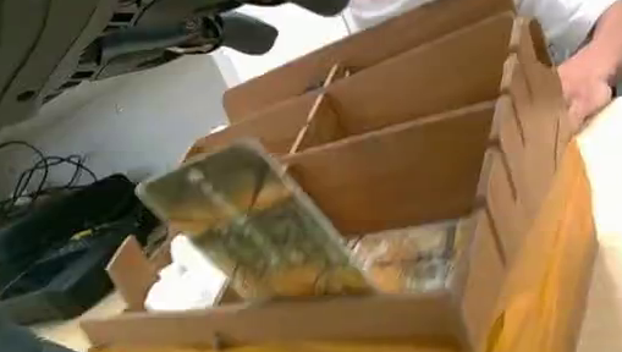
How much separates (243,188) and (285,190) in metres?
0.012

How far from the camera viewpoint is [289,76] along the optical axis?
0.967 feet

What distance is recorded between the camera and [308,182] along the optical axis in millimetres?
226

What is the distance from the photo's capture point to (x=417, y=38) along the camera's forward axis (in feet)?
0.834

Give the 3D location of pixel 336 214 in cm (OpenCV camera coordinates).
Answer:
(1.1, 1.7, 22.5)

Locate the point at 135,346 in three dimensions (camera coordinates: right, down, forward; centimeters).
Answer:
(-7.2, 7.0, 21.6)

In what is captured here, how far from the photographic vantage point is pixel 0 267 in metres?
0.605

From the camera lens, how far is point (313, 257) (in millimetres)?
144

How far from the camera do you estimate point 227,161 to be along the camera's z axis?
0.128m

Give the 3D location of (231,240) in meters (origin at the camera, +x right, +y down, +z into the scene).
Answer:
(-0.022, 0.018, 0.152)

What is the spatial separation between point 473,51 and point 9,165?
29.37 inches

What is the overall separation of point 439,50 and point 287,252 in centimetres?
12.9

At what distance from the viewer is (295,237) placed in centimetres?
14.1

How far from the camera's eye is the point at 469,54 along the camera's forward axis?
22.5cm

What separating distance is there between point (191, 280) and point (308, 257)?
12.5 cm

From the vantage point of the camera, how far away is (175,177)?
0.462ft
